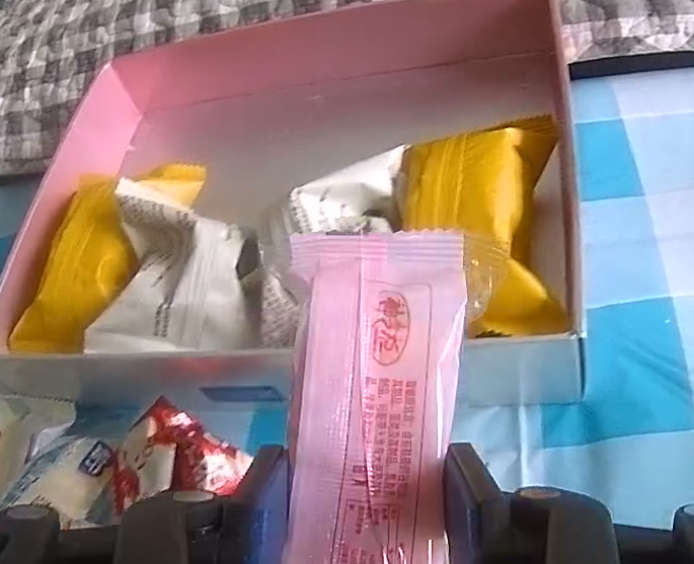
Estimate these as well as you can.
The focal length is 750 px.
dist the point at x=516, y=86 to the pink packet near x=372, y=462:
26 cm
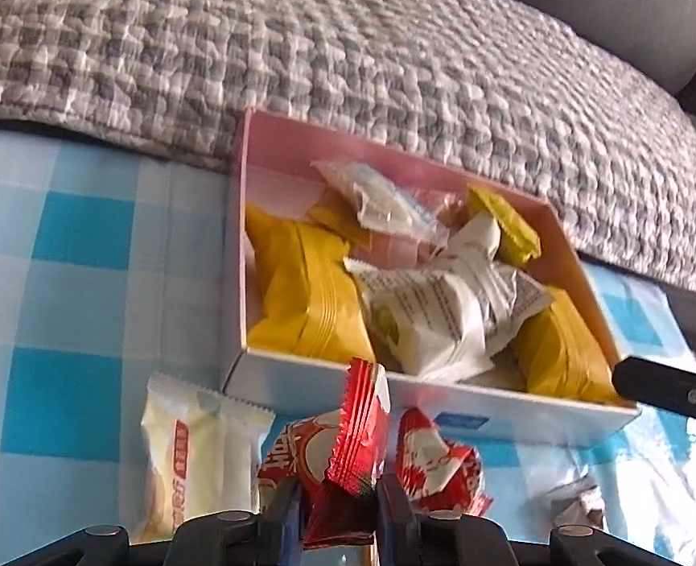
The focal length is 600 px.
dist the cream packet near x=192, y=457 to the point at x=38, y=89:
26 cm
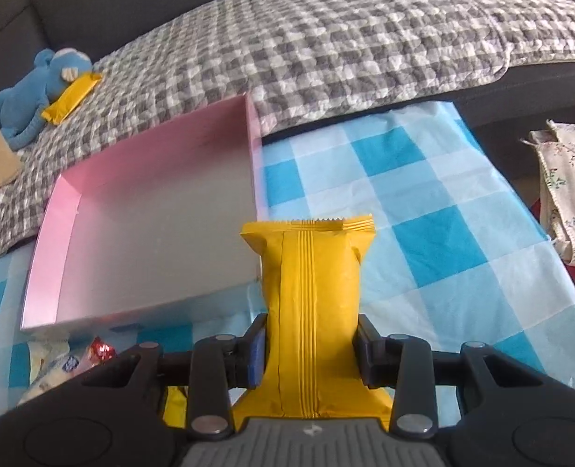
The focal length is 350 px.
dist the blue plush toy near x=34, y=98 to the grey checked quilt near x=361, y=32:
65 cm
